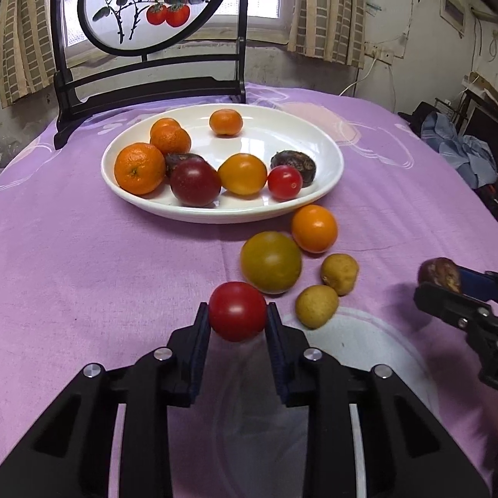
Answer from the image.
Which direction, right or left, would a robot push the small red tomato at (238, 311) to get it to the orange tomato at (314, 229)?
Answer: Right
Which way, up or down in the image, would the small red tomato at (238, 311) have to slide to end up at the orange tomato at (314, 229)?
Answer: Up
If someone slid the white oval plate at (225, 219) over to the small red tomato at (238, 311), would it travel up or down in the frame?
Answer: Down
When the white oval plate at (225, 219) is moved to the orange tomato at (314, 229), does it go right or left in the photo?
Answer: Right
